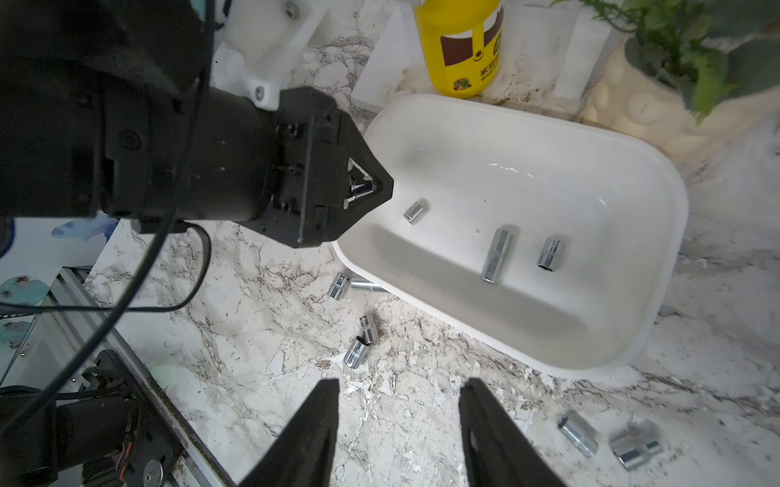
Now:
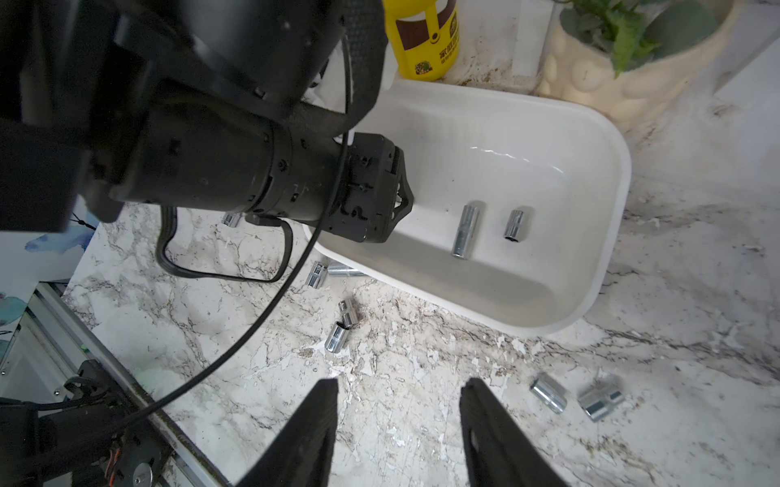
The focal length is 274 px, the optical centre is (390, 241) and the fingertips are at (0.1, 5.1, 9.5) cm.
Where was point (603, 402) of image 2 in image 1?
[638, 451]
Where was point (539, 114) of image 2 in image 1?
[585, 142]
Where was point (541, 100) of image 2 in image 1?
[588, 129]
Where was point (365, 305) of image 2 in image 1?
[387, 322]
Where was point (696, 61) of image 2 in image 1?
[771, 104]
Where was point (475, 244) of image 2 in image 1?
[506, 269]
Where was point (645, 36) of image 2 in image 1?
[727, 77]
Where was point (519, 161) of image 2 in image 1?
[558, 188]
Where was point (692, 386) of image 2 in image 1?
[736, 442]
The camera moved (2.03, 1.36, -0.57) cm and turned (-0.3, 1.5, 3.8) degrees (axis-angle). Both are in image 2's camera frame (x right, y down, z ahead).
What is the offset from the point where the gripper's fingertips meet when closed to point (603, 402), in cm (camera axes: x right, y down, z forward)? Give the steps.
Match in image 1: (638, 451)
Lens distortion: small
Without the rotation = (638, 451) rotated by (0.3, -1.5, -3.8) degrees = (637, 428)
Shift in x = 637 - 603 = 34 px
Pixels from centre = 637 - 390 = 247 px
Depth = (focal length * move right - pixels from centre * move ahead) / shift = (274 * 2.03 - 247 * (-0.57)) / 34 = (556.22 - (-140.79)) / 34 = 697.01 / 34 = 20.5 cm
Right of the camera: about 15.9 cm
Down from the camera: about 11.3 cm
Offset = (right, down, depth) - fingertips = (15.9, 11.3, 20.5) - (0.1, 5.1, 9.5) = (15.8, 6.2, 11.0) cm
Would closing now pinch that exact spot? no
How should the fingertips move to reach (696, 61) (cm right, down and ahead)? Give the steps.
Match in image 1: (771, 104)
Lens distortion: small
Without the rotation = (771, 104) rotated by (0.3, -1.5, -3.8) degrees = (742, 83)
Shift in x = 742 - 696 = 46 px
Pixels from centre = 742 - 390 = 352 px
Depth = (focal length * move right - pixels from centre * move ahead) / shift = (274 * 2.03 - 352 * (-0.57)) / 46 = (556.22 - (-200.64)) / 46 = 756.86 / 46 = 16.5 cm
Right of the camera: about 18.5 cm
Down from the camera: about -10.2 cm
Offset = (right, down, depth) - fingertips = (18.5, -10.2, 16.5) - (0.1, 5.1, 9.5) = (18.4, -15.3, 7.0) cm
Would closing now pinch that exact spot? no
